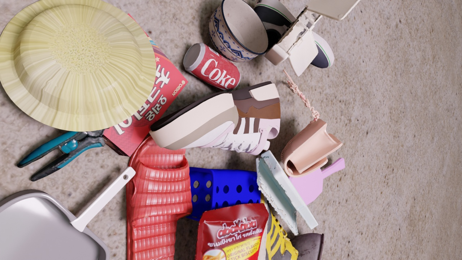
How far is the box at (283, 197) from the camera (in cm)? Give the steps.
Opposite edges: (261, 154), (311, 229)
Physical size ≈ 16.9 cm
Apparent size = √((311 - 261)² + (229 - 154)²) = 90 px
Focal length ≈ 330 px
Distance = focal length · physical size / apparent size = 330 · 16.9 / 90 = 62.0 cm
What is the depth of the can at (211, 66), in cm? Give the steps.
Opposite edges: (186, 51), (237, 85)
Physical size ≈ 10.7 cm
Apparent size = √((237 - 186)² + (85 - 51)²) = 61 px
Distance = focal length · physical size / apparent size = 330 · 10.7 / 61 = 57.9 cm
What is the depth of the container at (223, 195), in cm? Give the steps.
Opposite edges: (191, 193), (261, 193)
Physical size ≈ 12.2 cm
Apparent size = 261 - 191 = 70 px
Distance = focal length · physical size / apparent size = 330 · 12.2 / 70 = 57.5 cm
